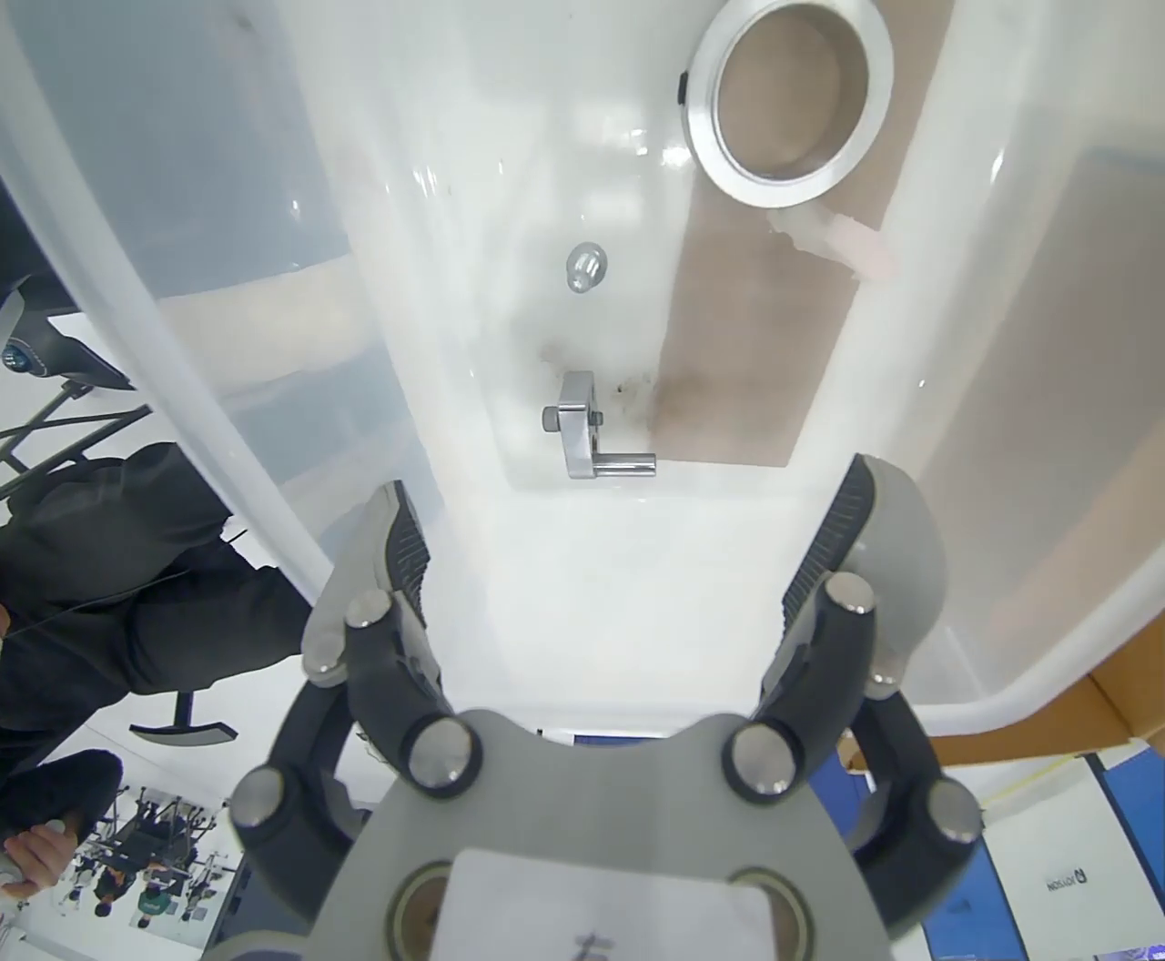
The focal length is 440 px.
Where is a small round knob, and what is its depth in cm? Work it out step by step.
Location: (586, 267)
Edges: (587, 242), (587, 291)
Size in the image = 291 − 242 = 49 px
Physical size ≈ 1.5 cm
Depth = focal length × physical size / size in the image = 440 × 1.5 / 49 = 13.5 cm
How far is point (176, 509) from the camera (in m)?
0.55
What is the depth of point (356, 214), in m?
0.13
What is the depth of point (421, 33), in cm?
10.1
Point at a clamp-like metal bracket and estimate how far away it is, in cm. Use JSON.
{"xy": [582, 437], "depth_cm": 16.1}
